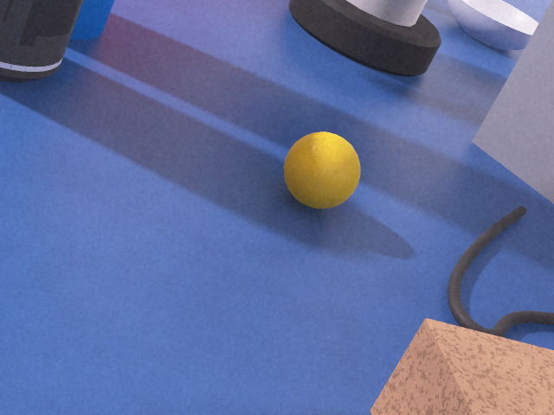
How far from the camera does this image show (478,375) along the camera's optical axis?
402 mm

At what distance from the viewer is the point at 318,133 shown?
0.582 m

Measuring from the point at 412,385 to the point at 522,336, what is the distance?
0.166 m

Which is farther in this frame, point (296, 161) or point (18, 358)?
point (296, 161)

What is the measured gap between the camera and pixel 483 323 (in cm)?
56.1

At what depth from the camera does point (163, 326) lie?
43.7 centimetres

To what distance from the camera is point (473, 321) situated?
54.3 centimetres

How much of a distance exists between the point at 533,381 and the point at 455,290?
152 millimetres

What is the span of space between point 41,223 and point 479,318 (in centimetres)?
24.0

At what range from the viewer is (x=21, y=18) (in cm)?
54.5

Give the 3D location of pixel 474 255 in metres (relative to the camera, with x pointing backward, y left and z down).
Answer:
(-0.619, -0.116, 0.028)

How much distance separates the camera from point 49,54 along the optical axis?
570 millimetres

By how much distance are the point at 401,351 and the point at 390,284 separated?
0.061 metres

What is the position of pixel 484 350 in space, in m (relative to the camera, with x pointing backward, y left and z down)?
(-0.421, -0.083, 0.057)

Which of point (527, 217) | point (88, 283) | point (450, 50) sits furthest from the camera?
point (450, 50)

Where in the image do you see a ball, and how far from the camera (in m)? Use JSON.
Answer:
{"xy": [322, 170], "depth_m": 0.568}

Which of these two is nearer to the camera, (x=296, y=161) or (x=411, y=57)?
(x=296, y=161)

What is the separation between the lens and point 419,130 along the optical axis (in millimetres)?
786
